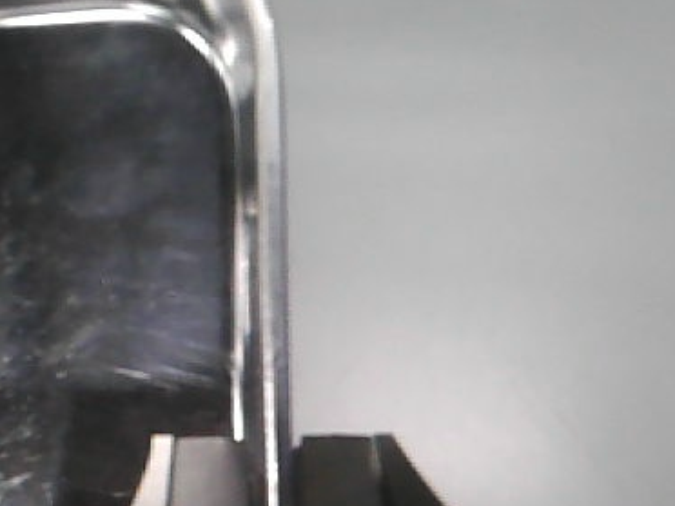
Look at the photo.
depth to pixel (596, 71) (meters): 1.298
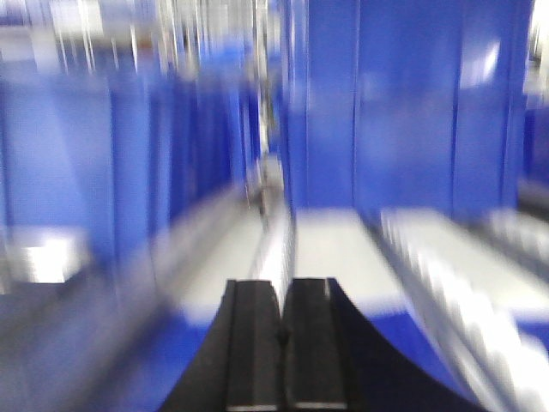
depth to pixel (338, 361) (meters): 0.077
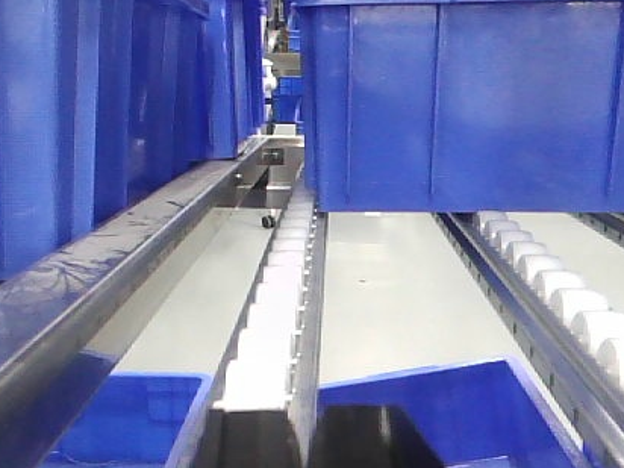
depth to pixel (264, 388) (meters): 0.267
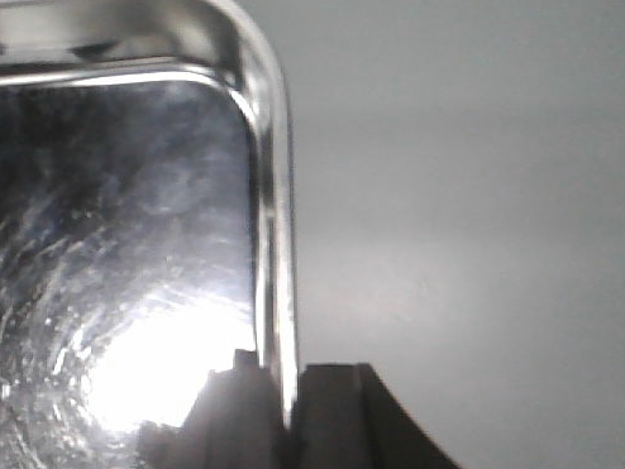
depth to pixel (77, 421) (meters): 0.148
